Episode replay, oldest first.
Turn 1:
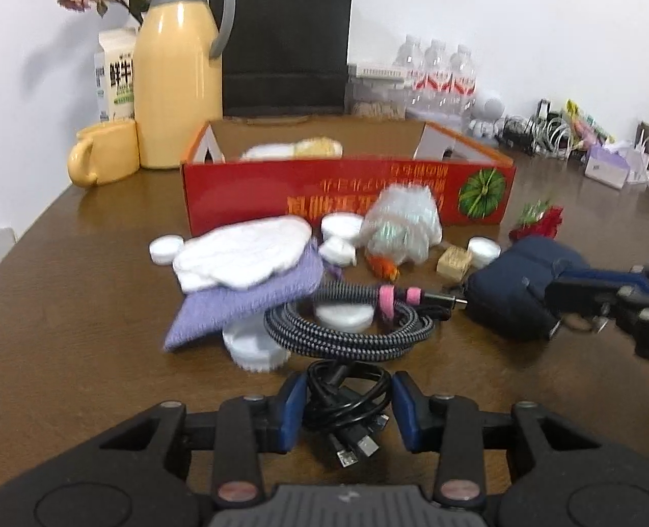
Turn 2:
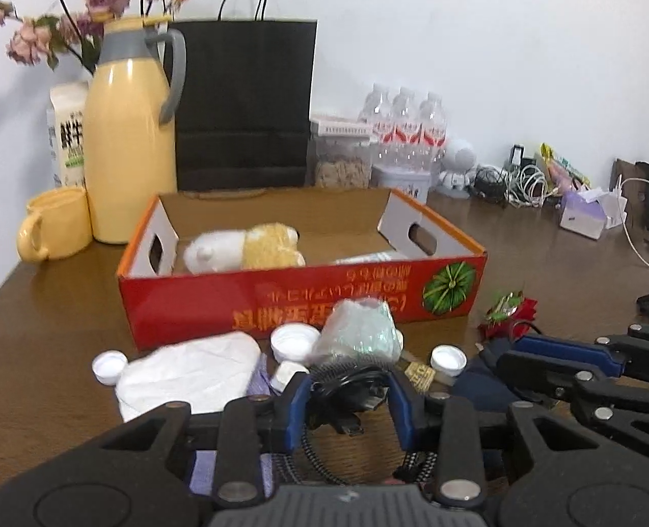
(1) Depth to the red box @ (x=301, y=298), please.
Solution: Approx. 11.9 inches
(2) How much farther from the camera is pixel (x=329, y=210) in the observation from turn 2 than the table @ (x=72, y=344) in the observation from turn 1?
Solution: 12.2 inches
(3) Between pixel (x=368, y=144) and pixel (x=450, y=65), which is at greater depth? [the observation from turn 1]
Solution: Pixel (x=450, y=65)
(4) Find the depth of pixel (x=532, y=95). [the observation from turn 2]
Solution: Approx. 32.0 inches
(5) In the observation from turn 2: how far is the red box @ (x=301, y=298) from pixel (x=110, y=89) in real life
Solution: Approx. 14.6 inches
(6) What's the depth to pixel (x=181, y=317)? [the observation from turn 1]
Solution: Approx. 8.8 inches
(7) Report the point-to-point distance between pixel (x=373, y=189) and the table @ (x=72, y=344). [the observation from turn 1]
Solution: Approx. 10.7 inches
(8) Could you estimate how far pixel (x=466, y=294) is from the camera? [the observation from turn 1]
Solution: Approx. 9.7 inches
